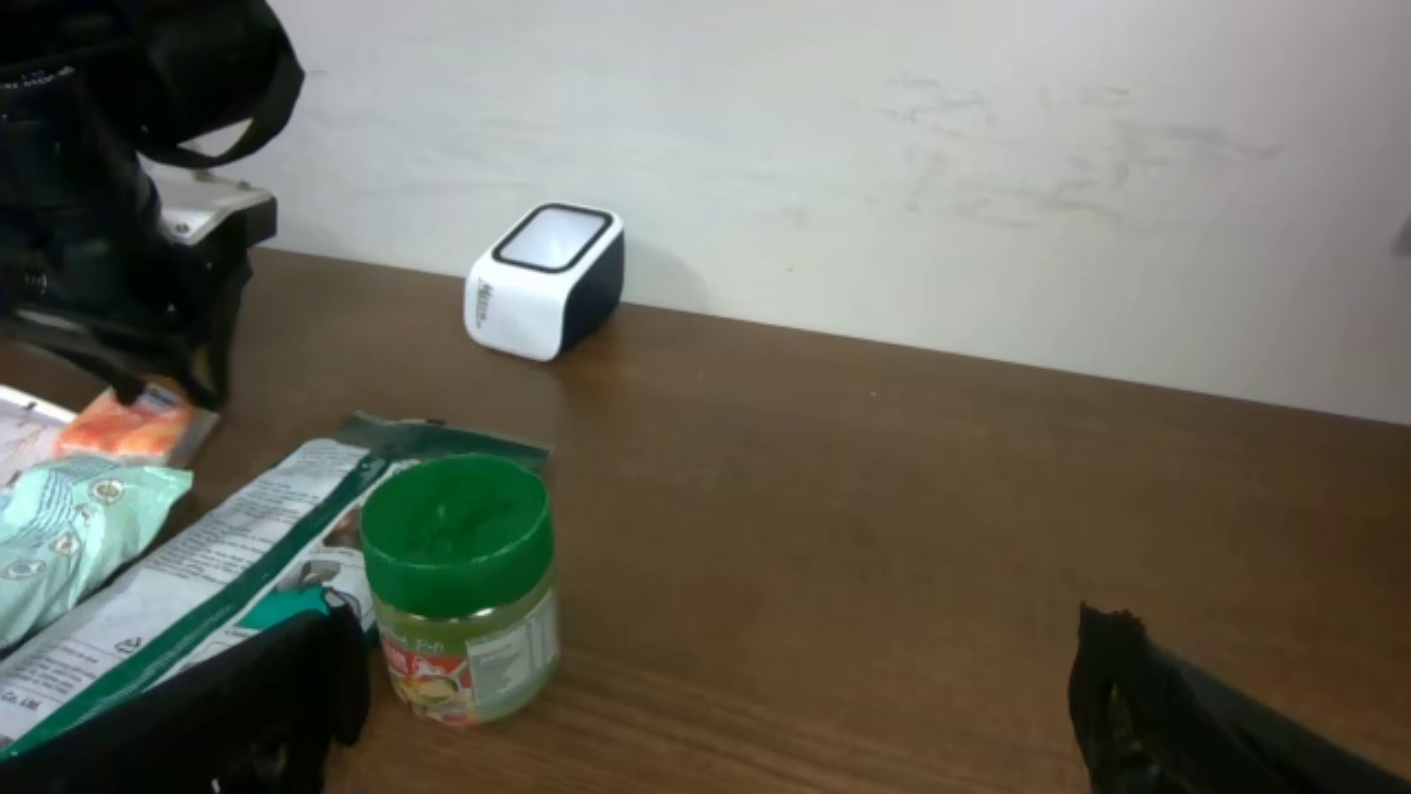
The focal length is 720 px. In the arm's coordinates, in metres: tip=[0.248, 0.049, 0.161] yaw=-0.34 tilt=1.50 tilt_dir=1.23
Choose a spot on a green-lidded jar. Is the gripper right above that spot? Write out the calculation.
Green-lidded jar: pixel (457, 526)
Where the gripper would land: below the picture
Error right in the picture ≈ -0.081 m
Error up in the picture ≈ 0.130 m
Picture right, in the arm's axes = (cos(yaw), sin(yaw)) = (cos(-0.34), sin(-0.34)) = (0.943, -0.333)
Picture up, in the arm's axes = (-sin(yaw), cos(yaw)) = (0.333, 0.943)
Move = error right × picture right + error up × picture up = -0.081 × (0.943, -0.333) + 0.130 × (0.333, 0.943) = (-0.033, 0.150) m
New position = tip + move = (0.248, 0.049) + (-0.033, 0.150) = (0.215, 0.199) m
Length of the move = √((-0.033)² + 0.150²) = 0.154 m
Lined up (within 0.02 m)? 0.154 ≥ 0.02, so no
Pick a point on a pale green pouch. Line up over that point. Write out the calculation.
Pale green pouch: pixel (84, 506)
Where the gripper would land: below the picture
Error right in the picture ≈ -0.262 m
Error up in the picture ≈ 0.178 m
Picture right, in the arm's axes = (cos(yaw), sin(yaw)) = (cos(-0.34), sin(-0.34)) = (0.943, -0.333)
Picture up, in the arm's axes = (-sin(yaw), cos(yaw)) = (0.333, 0.943)
Move = error right × picture right + error up × picture up = -0.262 × (0.943, -0.333) + 0.178 × (0.333, 0.943) = (-0.188, 0.255) m
New position = tip + move = (0.248, 0.049) + (-0.188, 0.255) = (0.060, 0.304) m
Length of the move = √((-0.188)² + 0.255²) = 0.317 m
Already lined up (within 0.02 m)? 0.317 ≥ 0.02, so no
